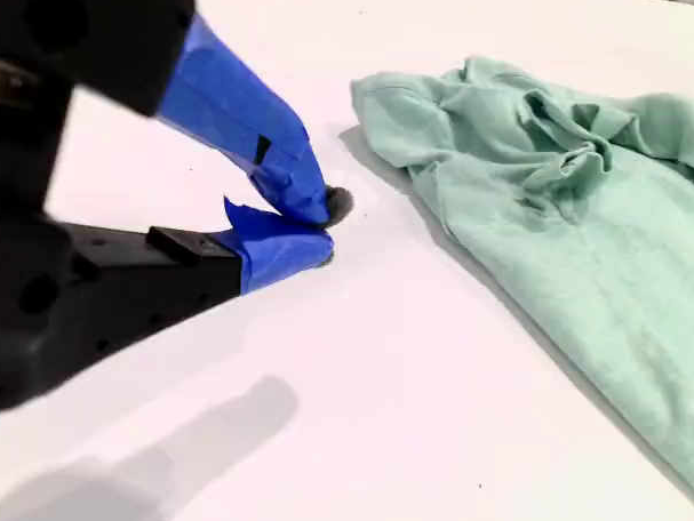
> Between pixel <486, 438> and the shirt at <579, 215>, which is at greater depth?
the shirt at <579, 215>
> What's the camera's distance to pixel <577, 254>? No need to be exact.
162 mm
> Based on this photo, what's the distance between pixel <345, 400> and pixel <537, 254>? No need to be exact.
87 mm
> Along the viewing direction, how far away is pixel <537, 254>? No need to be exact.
162 mm
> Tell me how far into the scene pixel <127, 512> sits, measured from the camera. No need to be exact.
117 mm
